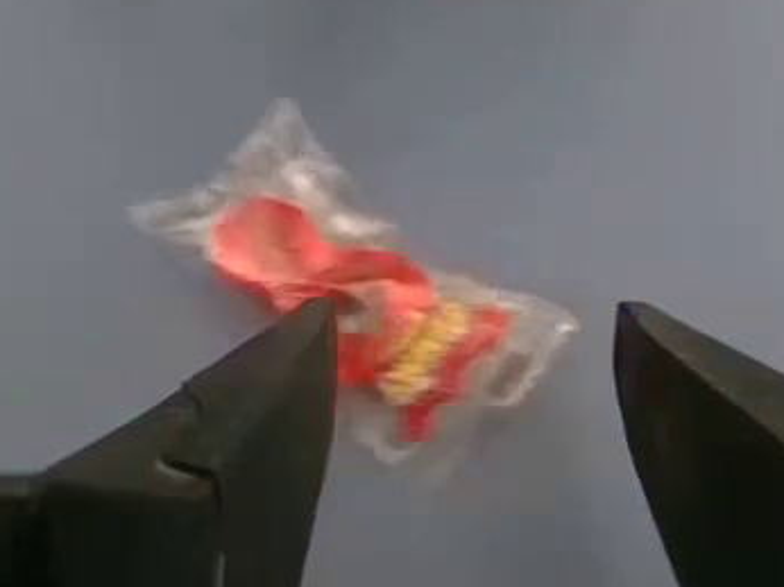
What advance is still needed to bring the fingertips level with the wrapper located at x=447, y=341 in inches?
~0.7 inches
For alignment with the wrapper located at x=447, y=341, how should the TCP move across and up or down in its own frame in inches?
Left by 0.2 inches, down by 0.5 inches
